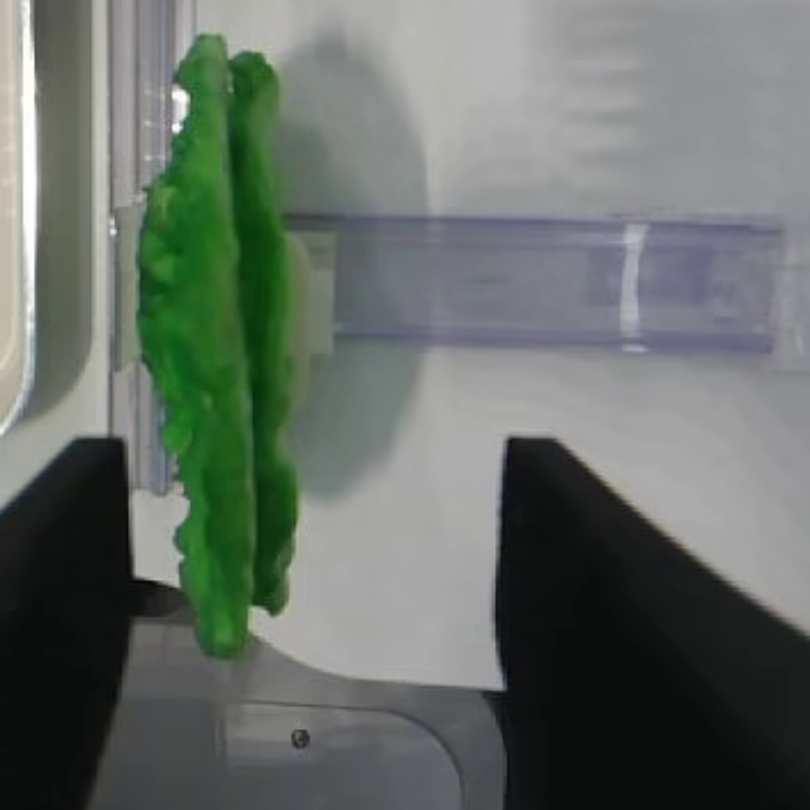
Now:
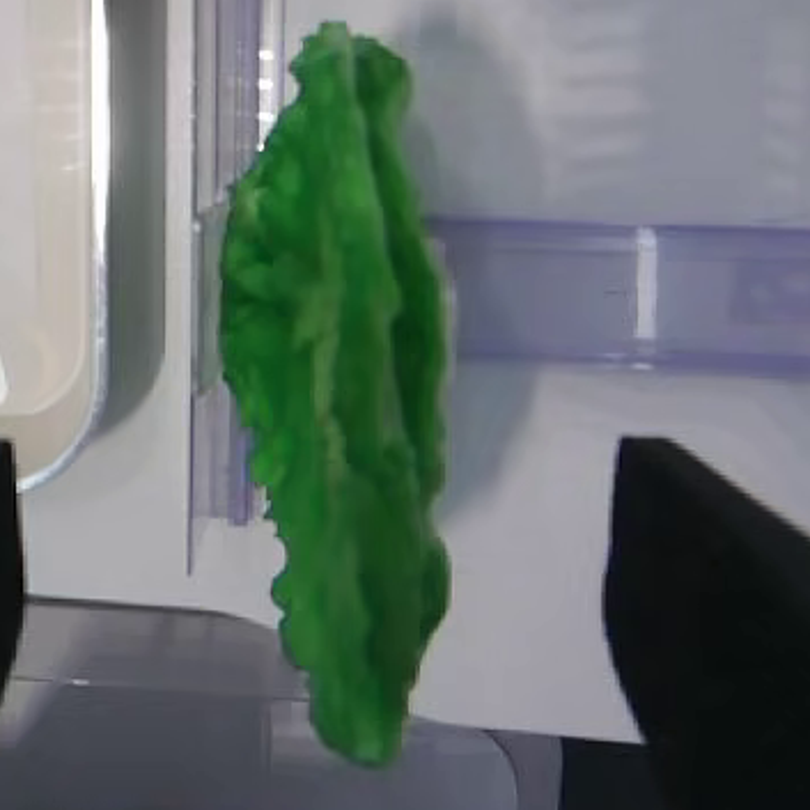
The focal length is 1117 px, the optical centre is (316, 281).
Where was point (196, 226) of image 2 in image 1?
[111, 222]
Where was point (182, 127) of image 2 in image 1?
[105, 136]
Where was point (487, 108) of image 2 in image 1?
[372, 118]
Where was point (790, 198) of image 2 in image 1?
[637, 194]
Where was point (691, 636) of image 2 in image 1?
on the gripper
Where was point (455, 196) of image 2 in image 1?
[346, 195]
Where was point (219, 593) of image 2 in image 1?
[143, 558]
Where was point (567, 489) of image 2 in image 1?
[452, 458]
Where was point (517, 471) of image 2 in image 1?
[407, 442]
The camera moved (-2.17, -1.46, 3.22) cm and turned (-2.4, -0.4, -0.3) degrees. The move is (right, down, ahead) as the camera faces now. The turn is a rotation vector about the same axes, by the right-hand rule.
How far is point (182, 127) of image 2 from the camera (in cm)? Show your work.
Match in image 1: (105, 136)
Lens distortion: small
Corrected for the turn = (105, 136) rotated by (2.4, 0.4, 0.3) degrees = (113, 87)
Shift in x = 113 − 182 = -69 px
Pixels from centre = 113 − 316 = -203 px
Depth = (focal length × move right − pixels from centre × move ahead) ÷ shift = (1117 × (-2.17) − (-203) × 3.22) ÷ (-69) = (-2423.89 − (-653.66)) ÷ (-69) = -1770.23 ÷ (-69) = 25.7 cm
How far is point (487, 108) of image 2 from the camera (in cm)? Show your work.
Match in image 1: (372, 118)
Lens distortion: small
Corrected for the turn = (372, 118) rotated by (2.4, 0.4, 0.3) degrees = (381, 70)
Shift in x = 381 − 487 = -106 px
Pixels from centre = 381 − 316 = 65 px
Depth = (focal length × move right − pixels from centre × move ahead) ÷ shift = (1117 × (-2.17) − 65 × 3.22) ÷ (-106) = (-2423.89 − 209.3) ÷ (-106) = -2633.19 ÷ (-106) = 24.8 cm
